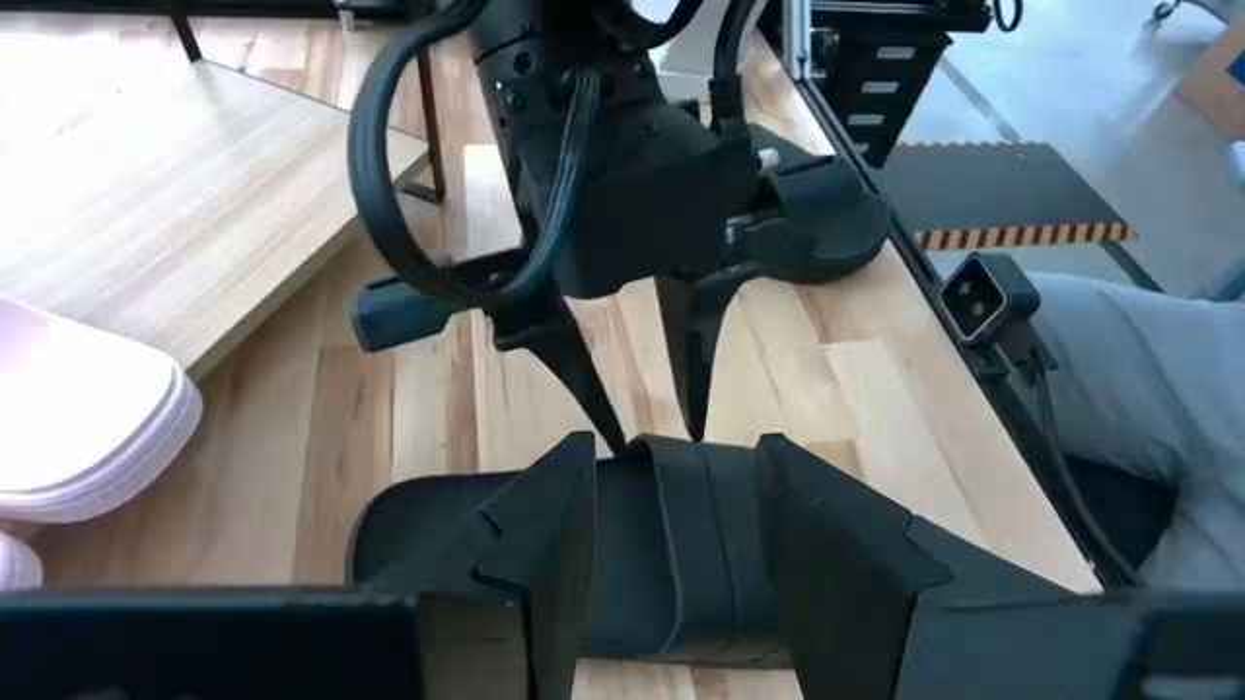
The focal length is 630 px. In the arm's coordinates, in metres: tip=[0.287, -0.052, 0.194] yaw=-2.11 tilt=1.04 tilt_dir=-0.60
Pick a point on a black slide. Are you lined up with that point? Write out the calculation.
Black slide: at (681, 609)
Going straight down, the gripper lands: below the picture
Error right in the picture ≈ 0.027 m
Error up in the picture ≈ 0.028 m
Picture right, in the arm's axes = (cos(yaw), sin(yaw)) = (cos(-2.11), sin(-2.11)) = (-0.513, -0.858)
Picture up, in the arm's axes = (-sin(yaw), cos(yaw)) = (0.858, -0.513)
Move = error right × picture right + error up × picture up = 0.027 × (-0.513, -0.858) + 0.028 × (0.858, -0.513) = (0.010, -0.038) m
Goal = tip + move = (0.287, -0.052) + (0.010, -0.038) = (0.297, -0.090) m
Distance to move = √(0.010² + (-0.038)²) = 0.039 m
Lined up (within 0.02 m)? 0.039 ≥ 0.02, so no
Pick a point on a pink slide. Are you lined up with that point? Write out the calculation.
Pink slide: at (102, 405)
Going straight down, the gripper lands: below the picture
Error right in the picture ≈ -0.210 m
Error up in the picture ≈ 0.088 m
Picture right, in the arm's axes = (cos(yaw), sin(yaw)) = (cos(-2.11), sin(-2.11)) = (-0.513, -0.858)
Picture up, in the arm's axes = (-sin(yaw), cos(yaw)) = (0.858, -0.513)
Move = error right × picture right + error up × picture up = -0.210 × (-0.513, -0.858) + 0.088 × (0.858, -0.513) = (0.183, 0.135) m
Goal = tip + move = (0.287, -0.052) + (0.183, 0.135) = (0.470, 0.083) m
Distance to move = √(0.183² + 0.135²) = 0.227 m
Lined up (within 0.02 m)? 0.227 ≥ 0.02, so no
